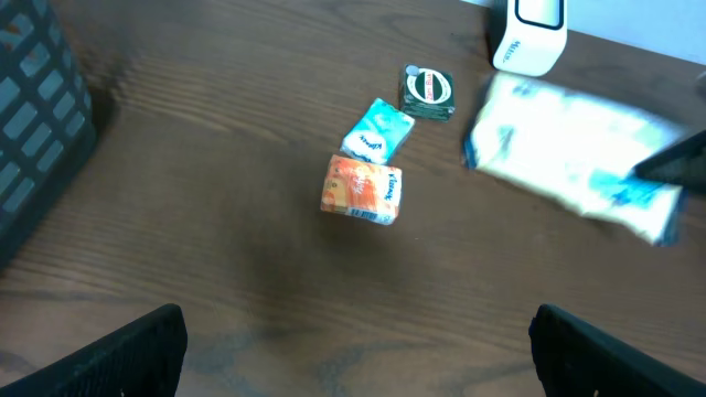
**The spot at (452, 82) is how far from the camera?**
0.439 metres

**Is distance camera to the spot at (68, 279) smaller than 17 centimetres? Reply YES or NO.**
NO

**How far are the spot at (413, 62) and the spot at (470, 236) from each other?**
0.250 metres

